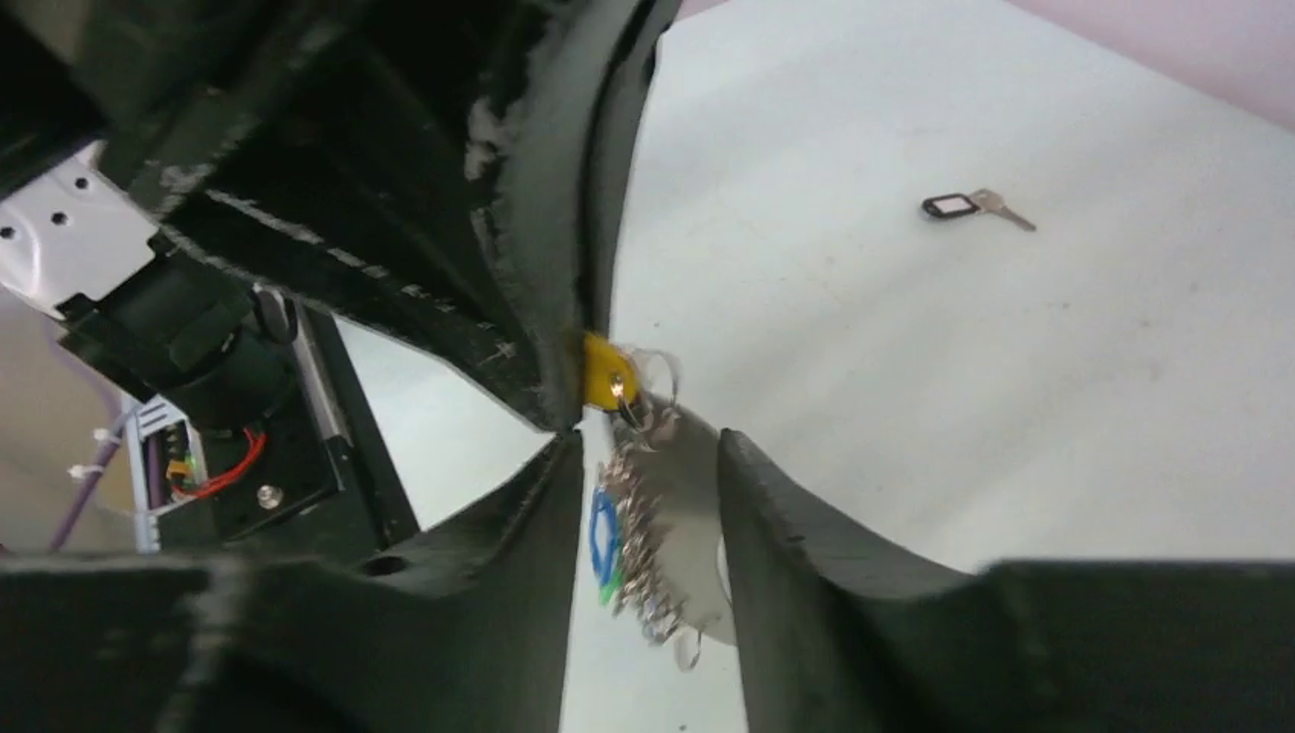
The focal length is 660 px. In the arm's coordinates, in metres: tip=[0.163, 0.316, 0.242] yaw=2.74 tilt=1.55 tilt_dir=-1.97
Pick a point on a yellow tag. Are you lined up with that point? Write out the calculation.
Yellow tag: at (608, 370)
Where the gripper would land if lowered straight down: (650, 444)
Offset right in the picture ≈ -0.004 m
Offset up in the picture ≈ -0.004 m
Picture right, in the arm's axes = (cos(yaw), sin(yaw)) = (cos(2.74), sin(2.74)) = (-0.920, 0.391)
Picture up, in the arm's axes = (-sin(yaw), cos(yaw)) = (-0.391, -0.920)
Move = offset right · picture right + offset up · picture up = -0.004 · (-0.920, 0.391) + (-0.004) · (-0.391, -0.920) = (0.005, 0.002) m
Goal = tip + move = (0.163, 0.316) + (0.005, 0.002) = (0.168, 0.318) m
Length of the move = √(0.005² + 0.002²) = 0.005 m
Lined up (within 0.02 m)? 0.005 < 0.02, so yes
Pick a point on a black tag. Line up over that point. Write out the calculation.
Black tag: at (941, 206)
Where the gripper would land if lowered straight down: (650, 444)
Offset right in the picture ≈ 0.191 m
Offset up in the picture ≈ 0.321 m
Picture right, in the arm's axes = (cos(yaw), sin(yaw)) = (cos(2.74), sin(2.74)) = (-0.920, 0.391)
Picture up, in the arm's axes = (-sin(yaw), cos(yaw)) = (-0.391, -0.920)
Move = offset right · picture right + offset up · picture up = 0.191 · (-0.920, 0.391) + 0.321 · (-0.391, -0.920) = (-0.301, -0.221) m
Goal = tip + move = (0.163, 0.316) + (-0.301, -0.221) = (-0.138, 0.095) m
Length of the move = √((-0.301)² + (-0.221)²) = 0.373 m
Lined up before moving (within 0.02 m)? 0.373 ≥ 0.02, so no
